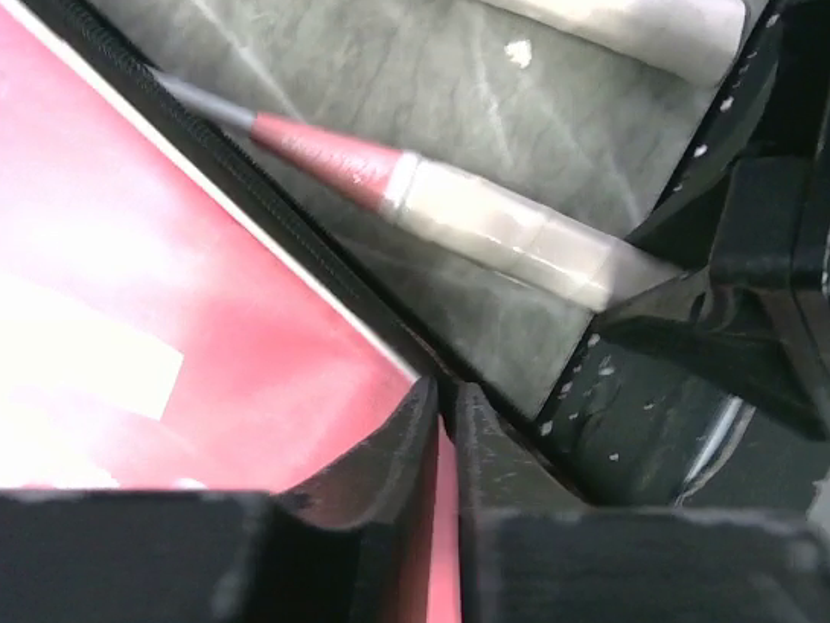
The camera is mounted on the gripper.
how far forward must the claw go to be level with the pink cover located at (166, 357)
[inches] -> 1.1 inches
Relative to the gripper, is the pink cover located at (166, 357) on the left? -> yes
